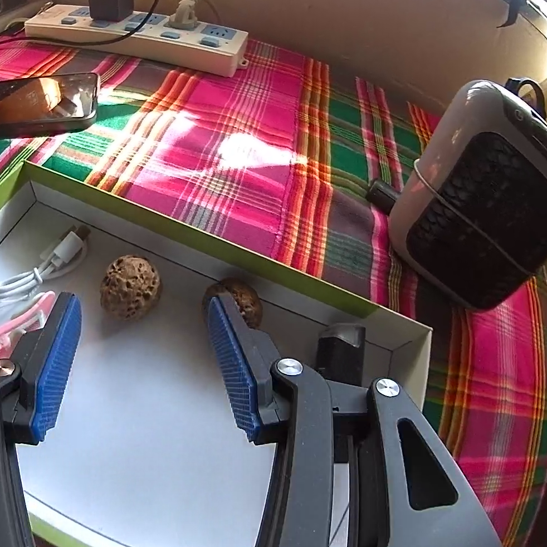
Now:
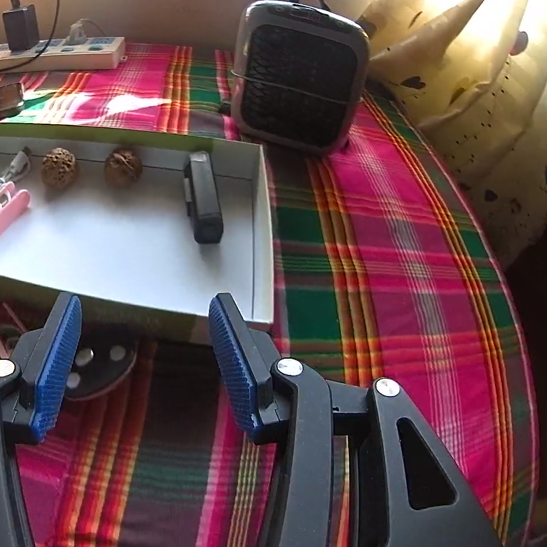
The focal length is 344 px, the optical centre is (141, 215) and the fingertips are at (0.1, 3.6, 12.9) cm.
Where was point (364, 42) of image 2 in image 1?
out of view
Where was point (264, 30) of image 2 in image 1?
[489, 141]
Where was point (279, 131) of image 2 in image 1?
[441, 274]
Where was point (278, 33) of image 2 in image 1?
[507, 154]
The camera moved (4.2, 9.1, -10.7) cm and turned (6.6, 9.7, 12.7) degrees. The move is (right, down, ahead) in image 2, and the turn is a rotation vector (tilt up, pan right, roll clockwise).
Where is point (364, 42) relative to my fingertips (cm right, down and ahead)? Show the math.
Match in image 1: out of view, so can't triangulate
Estimated depth ≈ 20.8 cm
Right of the camera ≈ 17.9 cm
Down from the camera ≈ -14.0 cm
From the fingertips = (right, down, depth) − fingertips = (17.9, -14.0, 20.8) − (0.1, 3.6, 12.9) = (17.8, -17.6, 7.9) cm
Is that point where the fingertips would close? no
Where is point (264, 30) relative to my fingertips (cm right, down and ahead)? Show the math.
Match in image 1: (489, 141)
Lens distortion: too large to triangulate
Estimated depth ≈ 23.6 cm
Right of the camera ≈ 9.9 cm
Down from the camera ≈ -14.9 cm
From the fingertips = (right, down, depth) − fingertips = (9.9, -14.9, 23.6) − (0.1, 3.6, 12.9) = (9.8, -18.5, 10.7) cm
Is that point where the fingertips would close? no
